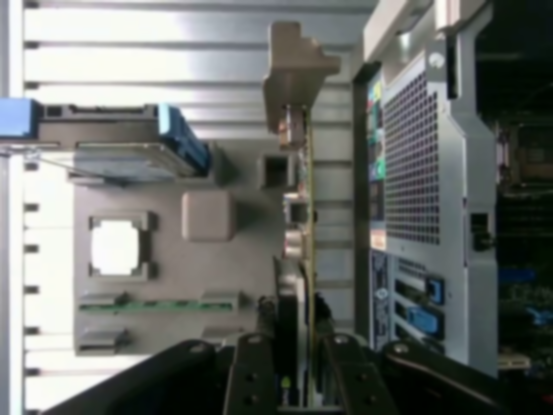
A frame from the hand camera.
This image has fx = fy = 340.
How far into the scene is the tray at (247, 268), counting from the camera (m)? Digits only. 0.332
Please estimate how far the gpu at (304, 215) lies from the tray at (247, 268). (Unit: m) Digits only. 0.197
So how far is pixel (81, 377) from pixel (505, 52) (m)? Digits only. 0.515
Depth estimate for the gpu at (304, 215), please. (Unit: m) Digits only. 0.146
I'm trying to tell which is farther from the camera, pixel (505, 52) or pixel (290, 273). pixel (505, 52)
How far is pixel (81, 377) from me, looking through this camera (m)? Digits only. 0.329
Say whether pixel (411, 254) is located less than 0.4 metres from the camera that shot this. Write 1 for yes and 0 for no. 1
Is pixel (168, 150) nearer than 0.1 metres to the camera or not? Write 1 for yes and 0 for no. 0
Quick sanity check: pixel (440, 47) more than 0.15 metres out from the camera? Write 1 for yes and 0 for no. 1
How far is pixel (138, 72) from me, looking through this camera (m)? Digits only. 0.337
